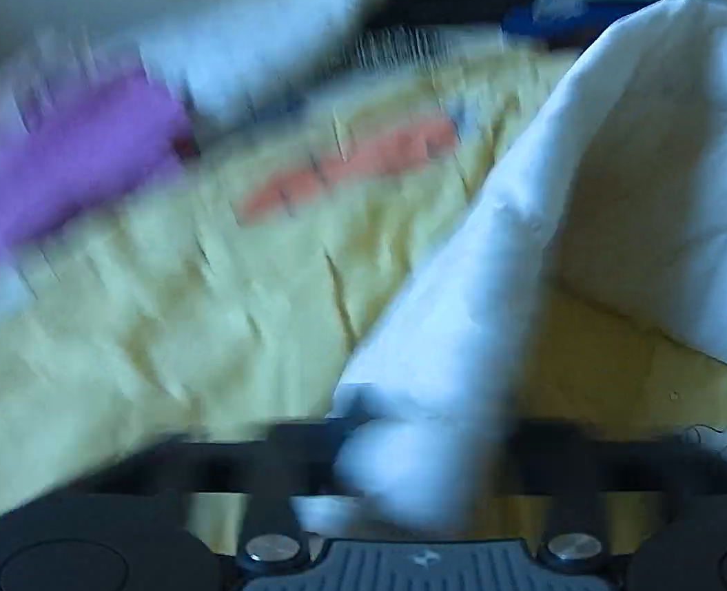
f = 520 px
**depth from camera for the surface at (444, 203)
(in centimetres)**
~30.6 centimetres

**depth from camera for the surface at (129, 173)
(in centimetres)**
~42.0 centimetres

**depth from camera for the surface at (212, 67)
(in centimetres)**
~58.6 centimetres

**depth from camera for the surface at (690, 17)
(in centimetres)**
~15.6 centimetres

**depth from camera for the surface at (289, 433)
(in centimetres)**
~9.8 centimetres

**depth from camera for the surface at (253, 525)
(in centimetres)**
~6.8 centimetres

